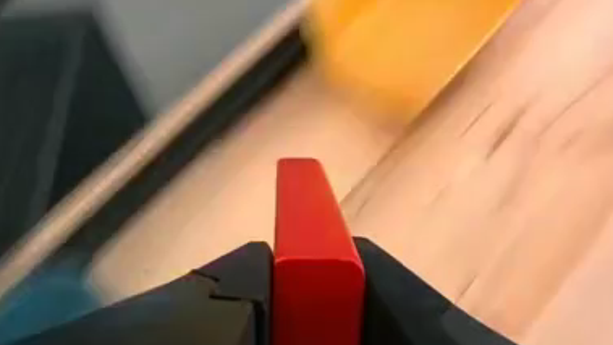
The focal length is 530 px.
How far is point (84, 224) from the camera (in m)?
0.346
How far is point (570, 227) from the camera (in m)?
0.324
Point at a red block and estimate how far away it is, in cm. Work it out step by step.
Location: (312, 287)
Edges: (272, 287), (364, 291)
Apparent span = sqrt((364 - 272)**2 + (291 - 287)**2) = 92 px
Real span ~ 1.4 cm
Distance = focal length * real span / apparent span = 530 * 1.4 / 92 = 8.1 cm
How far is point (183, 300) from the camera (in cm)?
7.0
